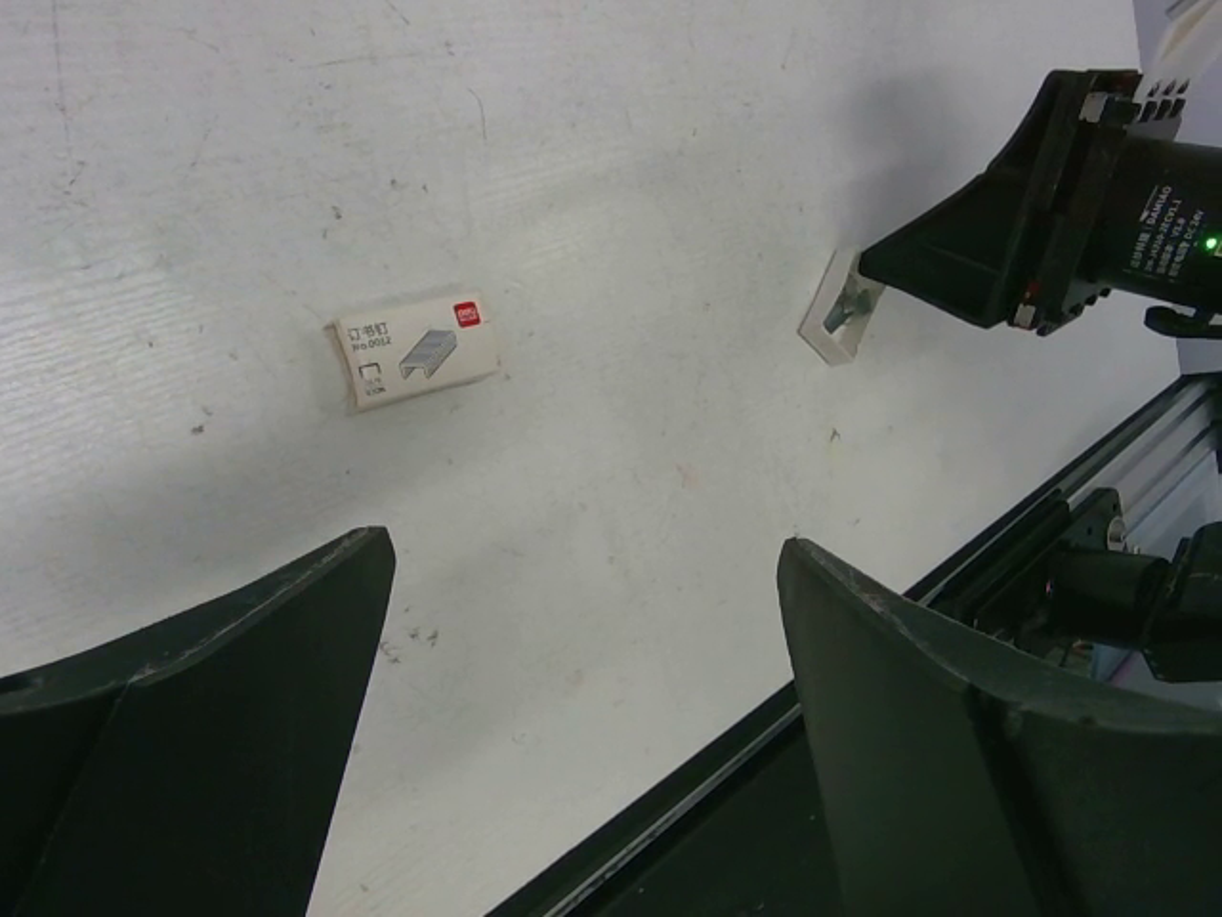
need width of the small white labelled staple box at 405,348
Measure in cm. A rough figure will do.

3

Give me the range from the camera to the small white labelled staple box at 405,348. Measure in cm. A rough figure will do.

25

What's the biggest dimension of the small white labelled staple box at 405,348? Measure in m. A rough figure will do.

0.05

